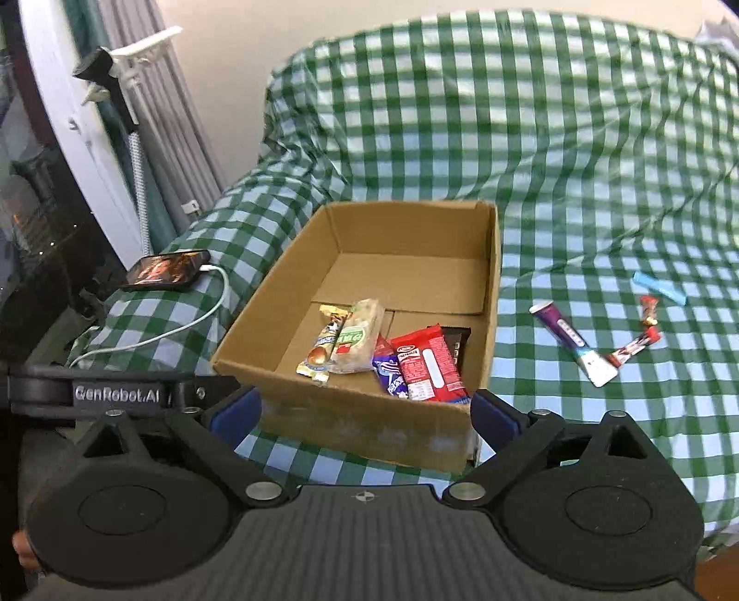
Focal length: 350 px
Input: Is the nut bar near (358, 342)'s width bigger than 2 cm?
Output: Yes.
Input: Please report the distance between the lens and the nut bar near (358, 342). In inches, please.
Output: 15.6 in.
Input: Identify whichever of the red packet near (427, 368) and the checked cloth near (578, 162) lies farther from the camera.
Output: The checked cloth.
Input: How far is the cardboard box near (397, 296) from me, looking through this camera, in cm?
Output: 50.5 cm.
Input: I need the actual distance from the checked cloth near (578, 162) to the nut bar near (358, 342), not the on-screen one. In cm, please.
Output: 50.0 cm.
